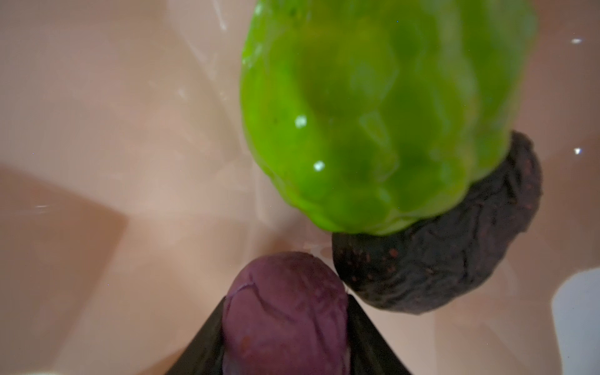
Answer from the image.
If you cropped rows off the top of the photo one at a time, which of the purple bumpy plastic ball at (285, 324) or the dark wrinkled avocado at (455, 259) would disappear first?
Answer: the dark wrinkled avocado
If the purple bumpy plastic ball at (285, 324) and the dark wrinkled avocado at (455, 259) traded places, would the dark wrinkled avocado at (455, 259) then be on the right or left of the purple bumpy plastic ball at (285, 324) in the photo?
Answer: left
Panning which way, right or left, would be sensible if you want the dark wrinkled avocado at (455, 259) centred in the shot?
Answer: right
